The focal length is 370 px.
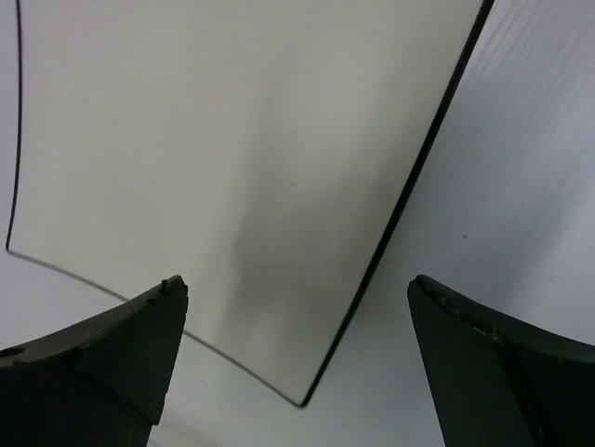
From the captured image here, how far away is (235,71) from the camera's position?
0.171 m

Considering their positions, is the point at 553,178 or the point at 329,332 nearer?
the point at 553,178

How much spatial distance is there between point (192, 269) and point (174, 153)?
6.7 cm

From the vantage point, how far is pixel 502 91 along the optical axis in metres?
0.142

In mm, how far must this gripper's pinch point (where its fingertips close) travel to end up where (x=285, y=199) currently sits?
50

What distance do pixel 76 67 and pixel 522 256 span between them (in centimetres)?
24.4

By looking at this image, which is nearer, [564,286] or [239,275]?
[564,286]

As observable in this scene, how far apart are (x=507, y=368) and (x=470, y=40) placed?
0.122 m

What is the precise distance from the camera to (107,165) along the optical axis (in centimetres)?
21.0

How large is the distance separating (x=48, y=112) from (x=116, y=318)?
0.581 feet

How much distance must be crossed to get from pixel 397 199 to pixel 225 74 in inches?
3.94

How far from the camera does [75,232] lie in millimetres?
235

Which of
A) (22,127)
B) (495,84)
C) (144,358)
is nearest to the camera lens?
(144,358)

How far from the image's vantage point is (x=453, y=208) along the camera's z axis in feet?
0.528

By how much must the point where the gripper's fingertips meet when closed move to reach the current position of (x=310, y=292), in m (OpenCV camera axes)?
(0.006, 0.012, 0.046)

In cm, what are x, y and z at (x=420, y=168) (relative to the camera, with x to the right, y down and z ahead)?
(5.2, -2.5, 16.0)

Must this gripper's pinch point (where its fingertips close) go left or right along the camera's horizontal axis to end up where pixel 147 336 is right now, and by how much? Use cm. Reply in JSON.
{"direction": "left", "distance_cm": 4.4}

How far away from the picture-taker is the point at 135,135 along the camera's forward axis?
0.651 feet

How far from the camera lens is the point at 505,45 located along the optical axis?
138 mm

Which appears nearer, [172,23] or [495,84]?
[495,84]

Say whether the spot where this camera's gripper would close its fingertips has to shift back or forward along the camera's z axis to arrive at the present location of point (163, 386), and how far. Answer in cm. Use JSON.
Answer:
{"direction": "back", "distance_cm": 2.7}

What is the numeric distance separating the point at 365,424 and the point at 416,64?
0.191 metres

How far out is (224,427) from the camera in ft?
0.817

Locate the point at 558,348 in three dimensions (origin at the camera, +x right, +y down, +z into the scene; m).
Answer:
(0.052, 0.025, 0.073)

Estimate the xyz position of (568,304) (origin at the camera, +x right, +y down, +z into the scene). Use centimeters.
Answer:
(11.6, 3.4, 15.8)

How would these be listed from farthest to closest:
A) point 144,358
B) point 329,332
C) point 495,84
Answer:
point 329,332
point 495,84
point 144,358

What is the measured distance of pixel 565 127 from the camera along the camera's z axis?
139 mm
